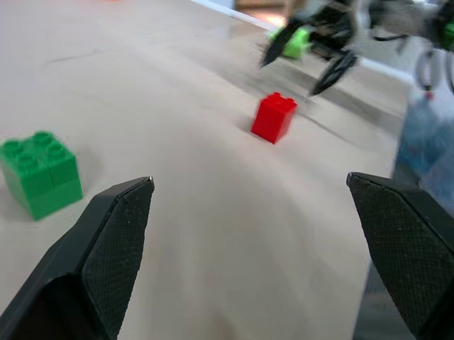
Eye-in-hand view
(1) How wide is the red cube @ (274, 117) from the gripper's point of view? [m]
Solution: approximately 0.038 m
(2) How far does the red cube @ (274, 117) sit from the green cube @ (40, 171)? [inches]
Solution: approximately 8.0 in
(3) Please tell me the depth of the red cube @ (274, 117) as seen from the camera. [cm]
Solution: approximately 27.8 cm
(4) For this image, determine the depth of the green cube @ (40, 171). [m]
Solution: approximately 0.156 m
